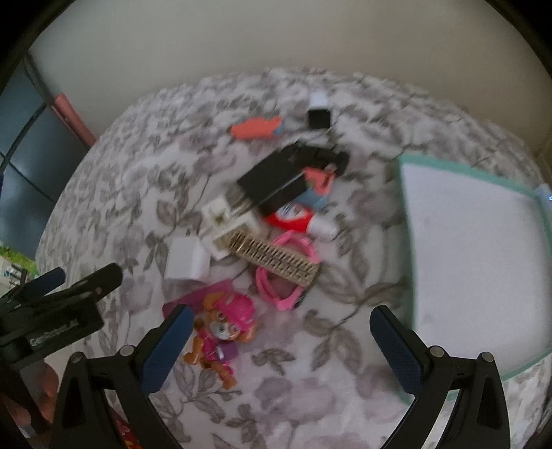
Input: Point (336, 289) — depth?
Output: 0.171 metres from the camera.
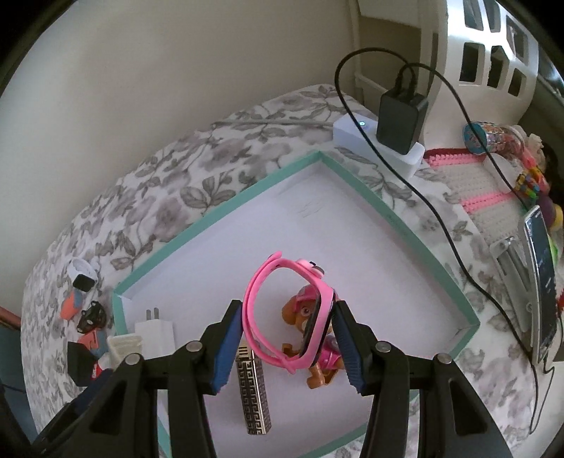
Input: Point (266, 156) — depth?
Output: 0.263 metres from the camera.
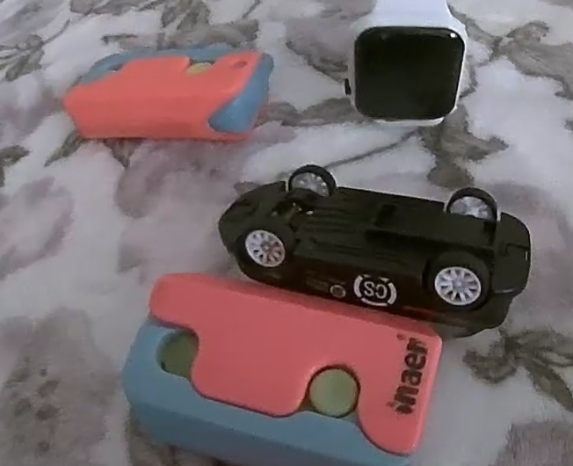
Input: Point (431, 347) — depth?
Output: 0.107 metres from the camera.
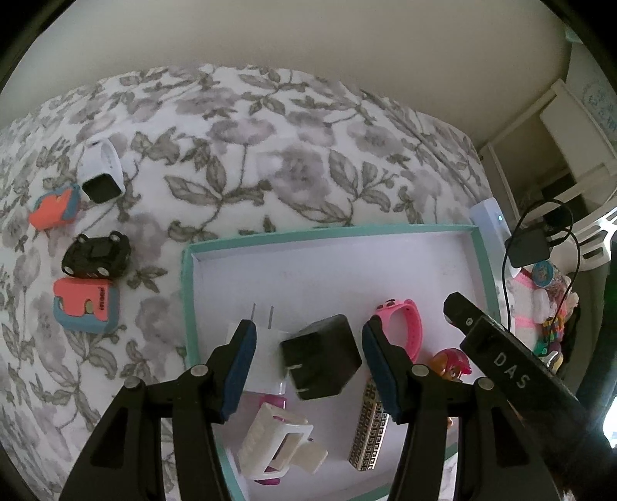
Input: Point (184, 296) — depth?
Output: 0.131 metres from the camera.
